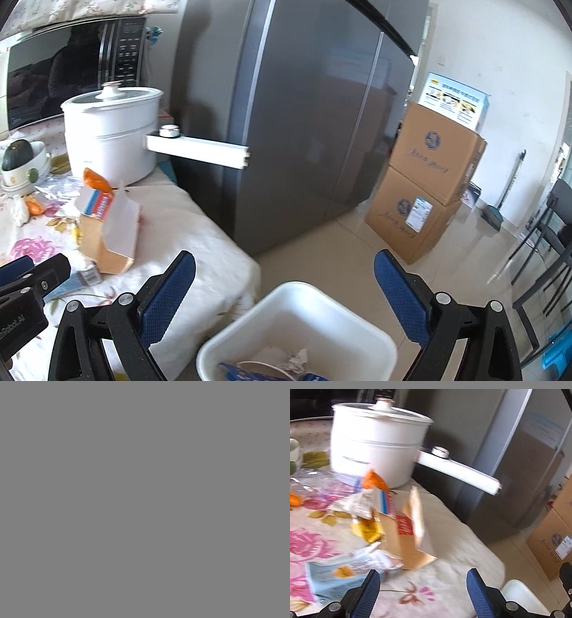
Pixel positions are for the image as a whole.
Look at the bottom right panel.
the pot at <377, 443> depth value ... 30 cm.
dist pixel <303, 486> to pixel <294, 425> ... 26 cm.
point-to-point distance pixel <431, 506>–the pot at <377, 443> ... 18 cm.
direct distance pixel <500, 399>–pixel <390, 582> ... 49 cm.
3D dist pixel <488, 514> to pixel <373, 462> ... 41 cm.
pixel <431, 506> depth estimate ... 40 cm.
